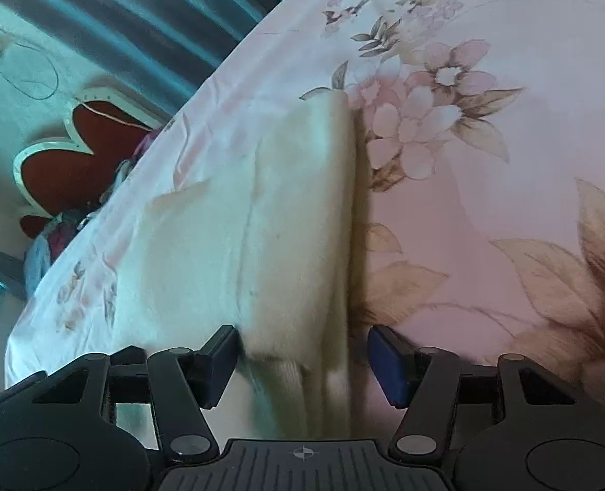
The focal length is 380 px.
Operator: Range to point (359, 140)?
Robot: 20.9 centimeters.
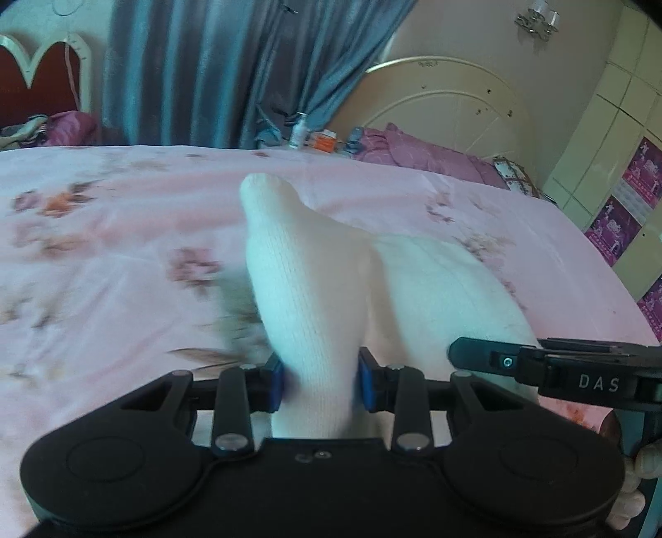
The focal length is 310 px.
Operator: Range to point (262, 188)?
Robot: 19.2 centimeters.
